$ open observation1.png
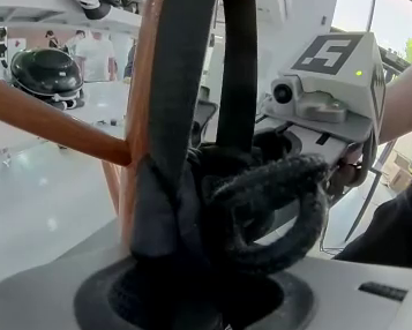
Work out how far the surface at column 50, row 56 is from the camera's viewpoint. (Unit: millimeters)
~554 millimeters
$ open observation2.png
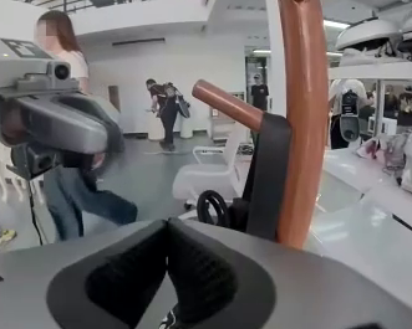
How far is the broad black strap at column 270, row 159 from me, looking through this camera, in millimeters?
~160 millimeters
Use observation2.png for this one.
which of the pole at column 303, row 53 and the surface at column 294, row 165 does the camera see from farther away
the surface at column 294, row 165
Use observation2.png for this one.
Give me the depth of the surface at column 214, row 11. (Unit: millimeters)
~2635 millimeters
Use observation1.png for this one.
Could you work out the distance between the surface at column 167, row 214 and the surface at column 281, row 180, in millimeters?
~55 millimeters
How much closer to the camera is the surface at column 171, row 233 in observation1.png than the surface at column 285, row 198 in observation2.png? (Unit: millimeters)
97 millimeters
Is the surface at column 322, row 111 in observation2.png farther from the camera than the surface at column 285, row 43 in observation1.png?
no
